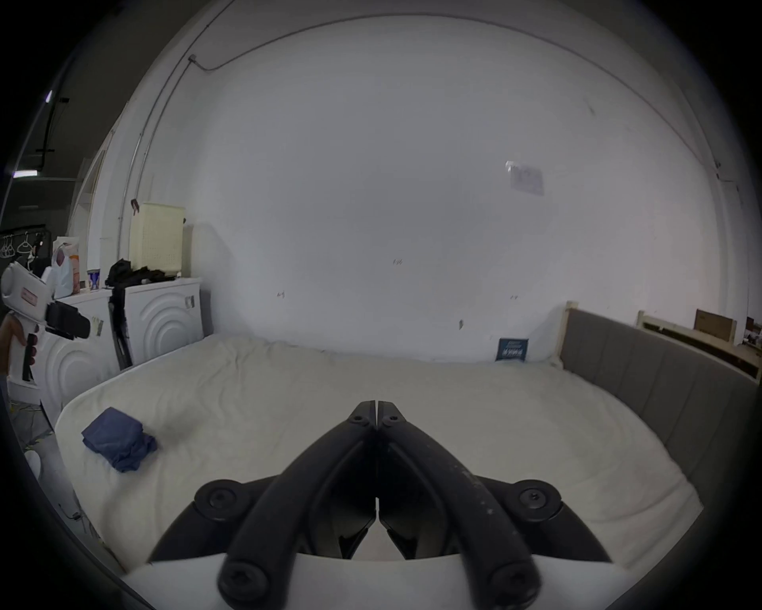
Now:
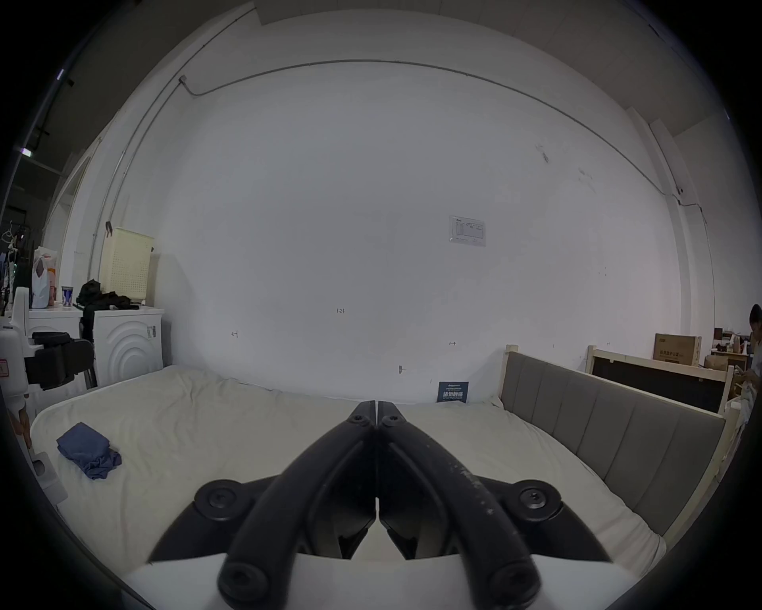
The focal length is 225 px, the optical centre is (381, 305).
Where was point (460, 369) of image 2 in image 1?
[521, 325]
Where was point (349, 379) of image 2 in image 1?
[406, 336]
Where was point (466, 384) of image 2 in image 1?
[525, 341]
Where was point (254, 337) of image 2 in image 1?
[302, 296]
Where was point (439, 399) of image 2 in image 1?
[499, 357]
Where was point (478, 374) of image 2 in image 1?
[539, 331]
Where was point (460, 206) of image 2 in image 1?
[515, 153]
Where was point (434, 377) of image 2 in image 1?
[494, 333]
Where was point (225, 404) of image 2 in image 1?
[275, 368]
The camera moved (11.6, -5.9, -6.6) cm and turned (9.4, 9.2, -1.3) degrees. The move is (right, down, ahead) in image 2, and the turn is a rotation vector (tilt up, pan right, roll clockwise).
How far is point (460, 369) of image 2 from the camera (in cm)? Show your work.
In image 1: (521, 325)
Lens distortion: too large to triangulate
Estimated depth ≈ 117.5 cm
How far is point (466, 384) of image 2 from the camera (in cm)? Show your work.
In image 1: (525, 341)
Lens distortion: too large to triangulate
Estimated depth ≈ 117.2 cm
